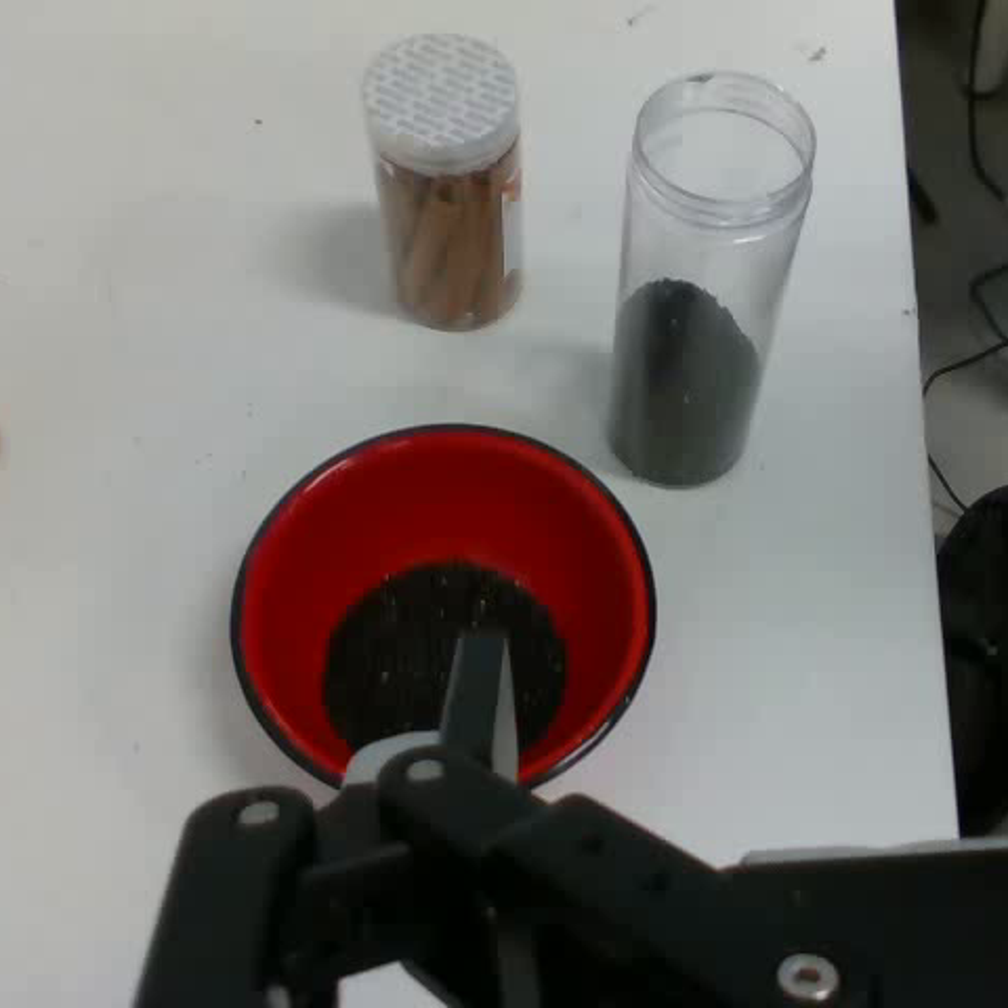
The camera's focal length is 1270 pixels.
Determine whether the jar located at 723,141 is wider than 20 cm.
No
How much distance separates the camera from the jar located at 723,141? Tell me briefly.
The jar located at 723,141 lies at roughly 42.8 cm from the camera.
